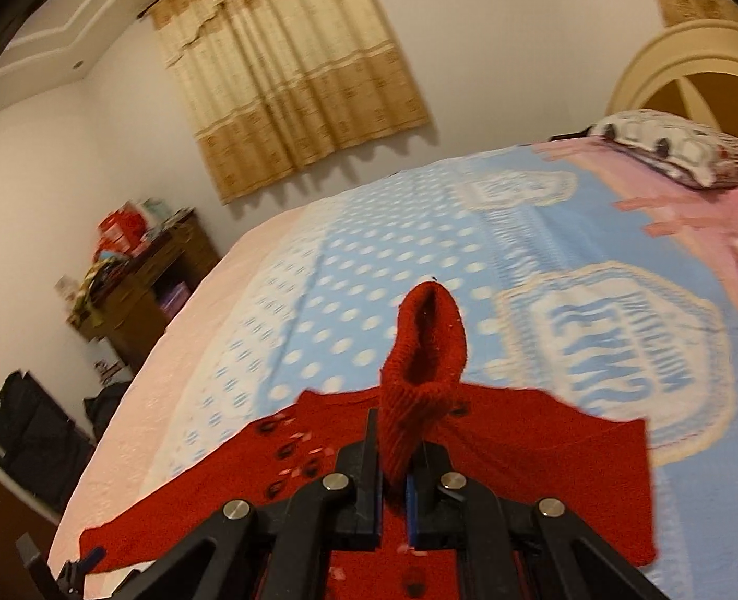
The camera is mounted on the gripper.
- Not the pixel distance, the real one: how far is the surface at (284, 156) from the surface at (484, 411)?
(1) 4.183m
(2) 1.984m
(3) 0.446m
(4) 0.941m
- 2
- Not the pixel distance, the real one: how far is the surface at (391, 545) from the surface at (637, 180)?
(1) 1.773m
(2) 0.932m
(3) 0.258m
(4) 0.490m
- 2
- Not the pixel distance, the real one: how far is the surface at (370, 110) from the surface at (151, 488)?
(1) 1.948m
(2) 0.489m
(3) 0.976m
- 1
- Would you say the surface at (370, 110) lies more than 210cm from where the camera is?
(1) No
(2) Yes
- 1
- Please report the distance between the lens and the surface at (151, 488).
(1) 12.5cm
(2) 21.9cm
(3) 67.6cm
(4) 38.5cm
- 4
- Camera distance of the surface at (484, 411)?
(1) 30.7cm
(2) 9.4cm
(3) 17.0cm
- 1
